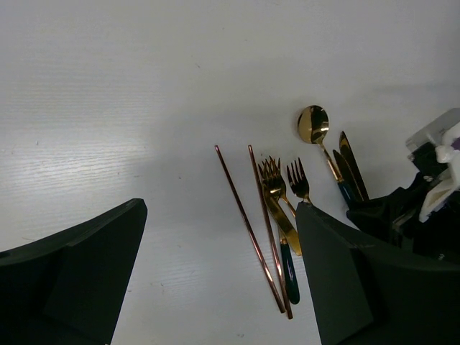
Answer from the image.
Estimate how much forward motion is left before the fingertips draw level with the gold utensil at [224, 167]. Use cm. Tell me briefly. The gold utensil at [224, 167]: 13.3 centimeters.
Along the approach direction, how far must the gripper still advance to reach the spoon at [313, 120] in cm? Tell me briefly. Estimated 18.2 centimeters.
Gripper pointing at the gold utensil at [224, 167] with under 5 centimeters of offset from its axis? No.
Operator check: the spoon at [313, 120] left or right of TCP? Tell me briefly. Right for the spoon at [313, 120].
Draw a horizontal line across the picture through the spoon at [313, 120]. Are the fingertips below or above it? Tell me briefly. In the picture, the fingertips are below the spoon at [313, 120].
